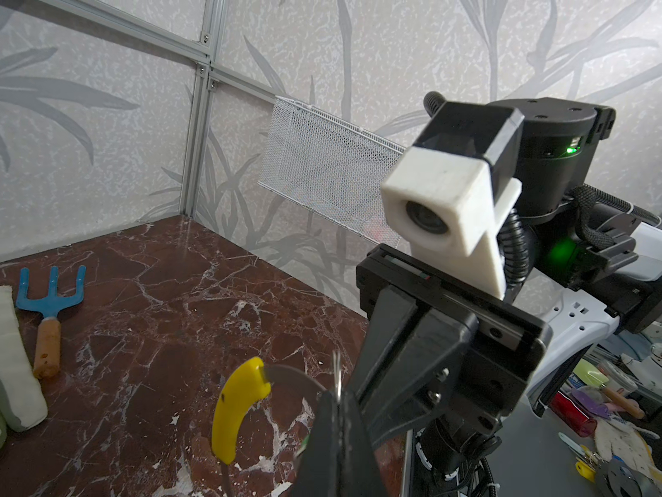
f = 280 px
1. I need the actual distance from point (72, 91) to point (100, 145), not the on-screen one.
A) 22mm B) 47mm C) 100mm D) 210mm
C
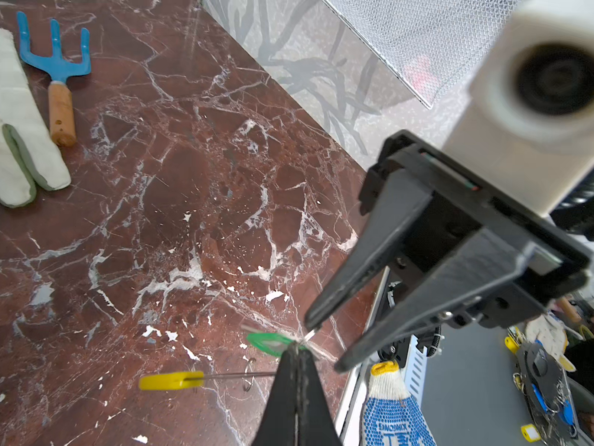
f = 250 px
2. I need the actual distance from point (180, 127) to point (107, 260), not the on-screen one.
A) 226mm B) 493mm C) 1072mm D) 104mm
A
